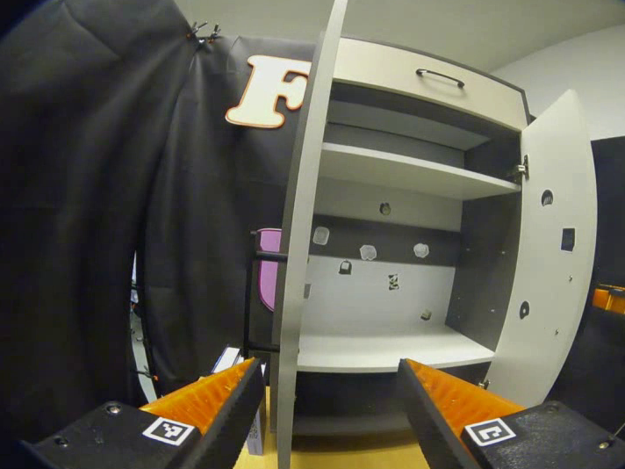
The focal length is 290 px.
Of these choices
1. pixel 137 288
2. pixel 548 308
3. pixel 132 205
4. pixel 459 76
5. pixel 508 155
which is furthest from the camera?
pixel 137 288

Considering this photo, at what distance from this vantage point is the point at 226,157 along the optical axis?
771 mm

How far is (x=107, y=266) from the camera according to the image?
0.535 m

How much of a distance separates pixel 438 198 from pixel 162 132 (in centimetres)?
82.8

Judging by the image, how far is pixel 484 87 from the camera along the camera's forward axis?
47.3cm

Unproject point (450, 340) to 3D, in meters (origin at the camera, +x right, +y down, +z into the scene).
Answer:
(0.352, 0.309, 0.611)

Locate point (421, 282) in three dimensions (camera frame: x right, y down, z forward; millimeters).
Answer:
(311, 155, 748)

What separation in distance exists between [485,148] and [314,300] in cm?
67.1

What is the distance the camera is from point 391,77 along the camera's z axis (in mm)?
463

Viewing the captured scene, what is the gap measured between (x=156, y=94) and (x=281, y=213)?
1.790 feet

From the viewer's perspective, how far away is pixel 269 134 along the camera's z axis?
2.543ft

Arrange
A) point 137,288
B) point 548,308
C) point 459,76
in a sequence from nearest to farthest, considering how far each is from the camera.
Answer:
point 548,308 → point 459,76 → point 137,288

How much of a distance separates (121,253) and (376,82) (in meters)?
0.725

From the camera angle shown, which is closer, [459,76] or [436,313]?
[459,76]

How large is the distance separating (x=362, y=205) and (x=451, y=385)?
0.657m

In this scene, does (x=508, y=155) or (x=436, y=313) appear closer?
(x=508, y=155)

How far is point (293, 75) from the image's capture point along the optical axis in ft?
2.501

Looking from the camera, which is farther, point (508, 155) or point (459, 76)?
point (508, 155)

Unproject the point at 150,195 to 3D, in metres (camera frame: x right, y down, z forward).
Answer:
(-0.459, -0.127, 0.694)

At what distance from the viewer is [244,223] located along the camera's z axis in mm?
791

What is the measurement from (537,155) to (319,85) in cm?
52.0

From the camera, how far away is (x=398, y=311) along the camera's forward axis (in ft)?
2.447

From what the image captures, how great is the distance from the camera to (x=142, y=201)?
658mm
